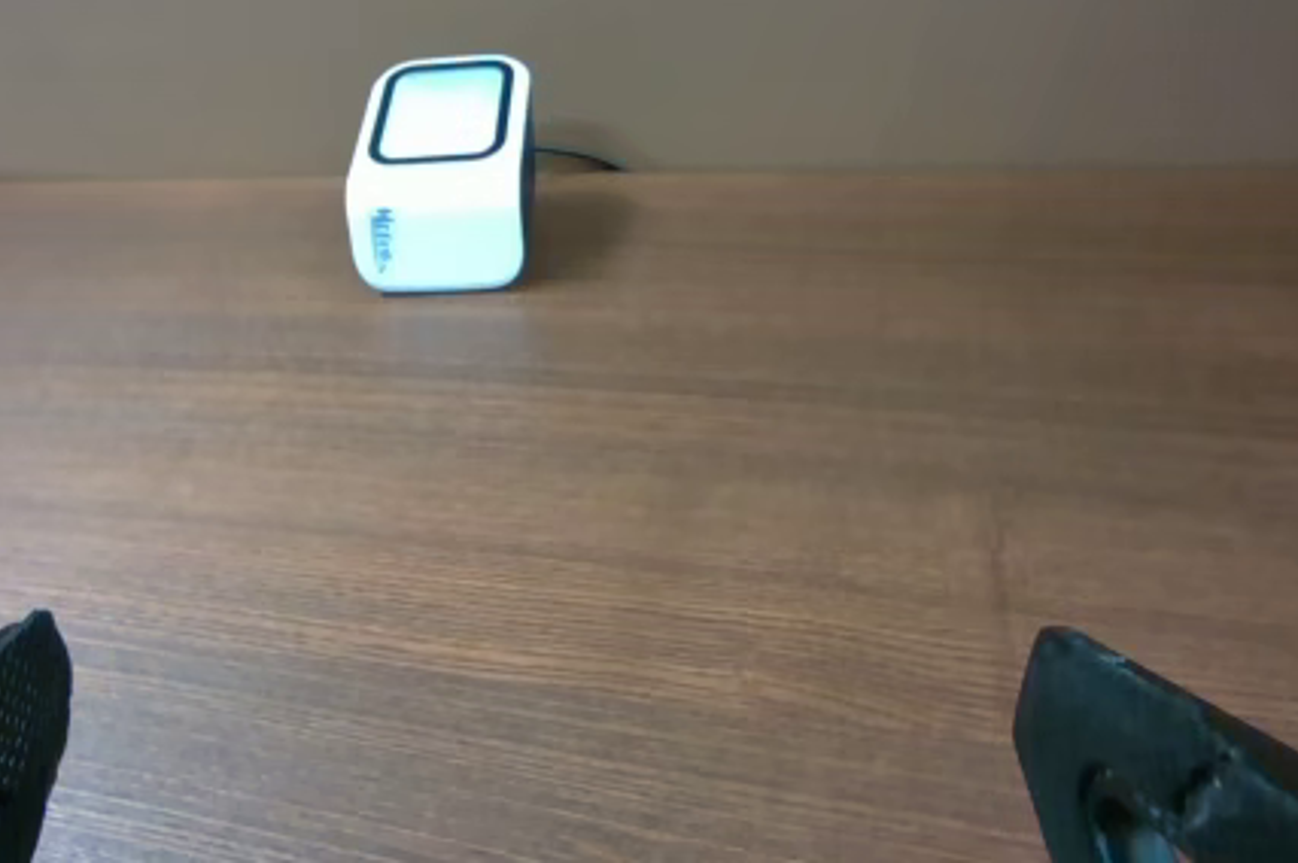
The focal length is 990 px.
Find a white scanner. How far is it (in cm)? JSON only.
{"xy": [442, 162], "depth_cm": 49.6}
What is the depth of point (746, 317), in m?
0.460
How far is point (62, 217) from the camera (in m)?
0.660
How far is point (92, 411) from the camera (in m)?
0.451
